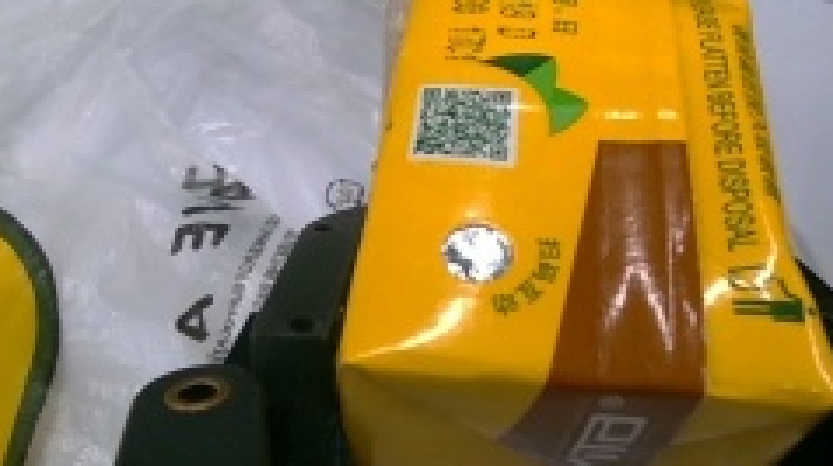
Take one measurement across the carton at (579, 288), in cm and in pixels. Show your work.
Actual span ≈ 4.4 cm
Edge pixels: (360, 259), (821, 321)
Apparent span = √((821 − 360)² + (321 − 259)²) = 465 px
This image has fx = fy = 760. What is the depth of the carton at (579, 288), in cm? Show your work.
Depth = focal length × actual span ÷ apparent span = 760 × 4.4 ÷ 465 = 7.2 cm
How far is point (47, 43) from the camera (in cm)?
22.5
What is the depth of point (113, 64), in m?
0.235
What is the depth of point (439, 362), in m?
0.067
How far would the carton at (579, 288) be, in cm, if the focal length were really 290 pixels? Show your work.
Depth = focal length × actual span ÷ apparent span = 290 × 4.4 ÷ 465 = 2.7 cm
